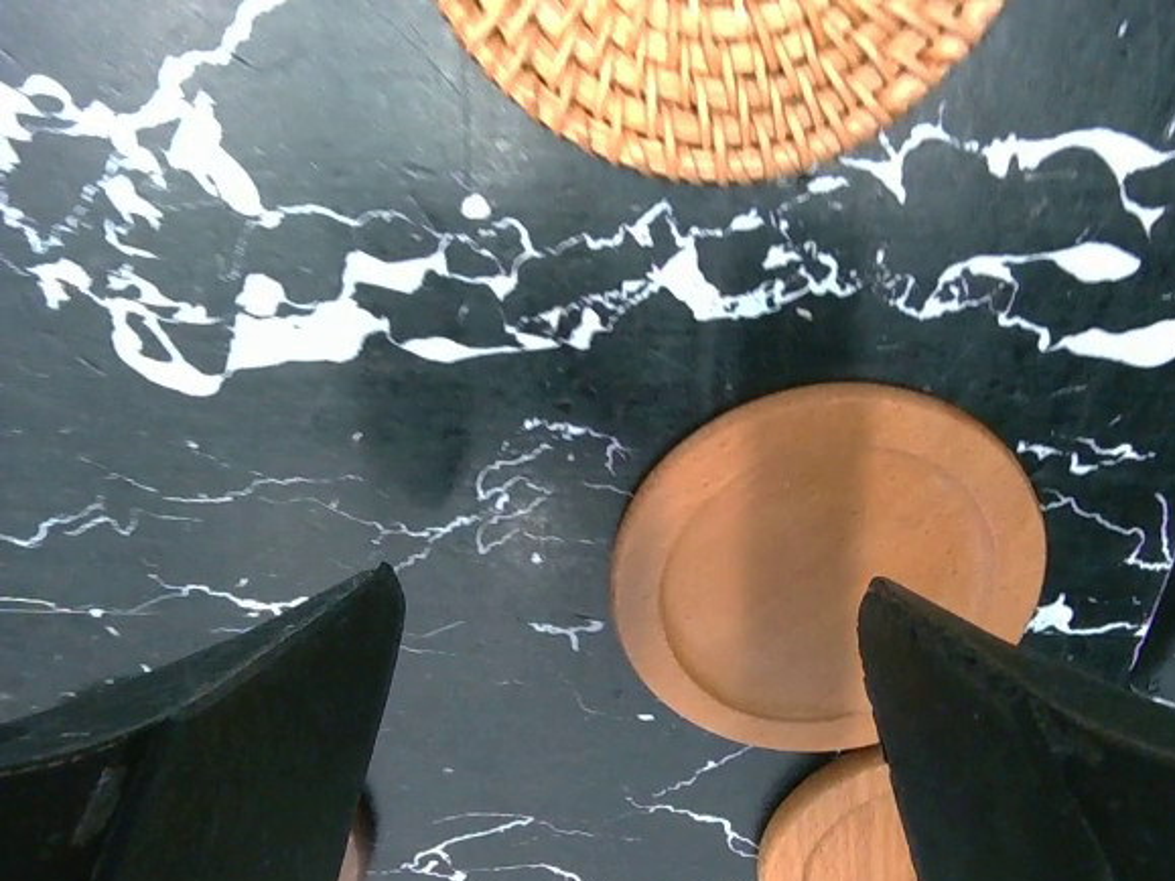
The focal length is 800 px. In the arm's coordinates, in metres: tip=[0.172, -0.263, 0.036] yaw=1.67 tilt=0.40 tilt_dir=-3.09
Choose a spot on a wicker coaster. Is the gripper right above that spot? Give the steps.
Wicker coaster: pixel (678, 90)
Spot straight below the gripper: (624, 550)
Offset right in the picture ≈ 0.008 m
Offset up in the picture ≈ 0.085 m
Picture right, in the arm's axes = (cos(yaw), sin(yaw)) = (cos(1.67), sin(1.67)) = (-0.099, 0.995)
Picture up, in the arm's axes = (-sin(yaw), cos(yaw)) = (-0.995, -0.099)
Move = offset right · picture right + offset up · picture up = 0.008 · (-0.099, 0.995) + 0.085 · (-0.995, -0.099) = (-0.085, 0.000) m
New position = tip + move = (0.172, -0.263) + (-0.085, 0.000) = (0.087, -0.263) m
Length of the move = √((-0.085)² + 0.000²) = 0.085 m
Lined up (within 0.02 m)? 0.085 ≥ 0.02, so no
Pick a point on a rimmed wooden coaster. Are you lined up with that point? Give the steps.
Rimmed wooden coaster: pixel (814, 492)
Spot straight below the gripper: (624, 550)
Offset right in the picture ≈ 0.038 m
Offset up in the picture ≈ 0.013 m
Picture right, in the arm's axes = (cos(yaw), sin(yaw)) = (cos(1.67), sin(1.67)) = (-0.099, 0.995)
Picture up, in the arm's axes = (-sin(yaw), cos(yaw)) = (-0.995, -0.099)
Move = offset right · picture right + offset up · picture up = 0.038 · (-0.099, 0.995) + 0.013 · (-0.995, -0.099) = (-0.017, 0.037) m
New position = tip + move = (0.172, -0.263) + (-0.017, 0.037) = (0.155, -0.226) m
Length of the move = √((-0.017)² + 0.037²) = 0.041 m
Lined up (within 0.02 m)? 0.041 ≥ 0.02, so no
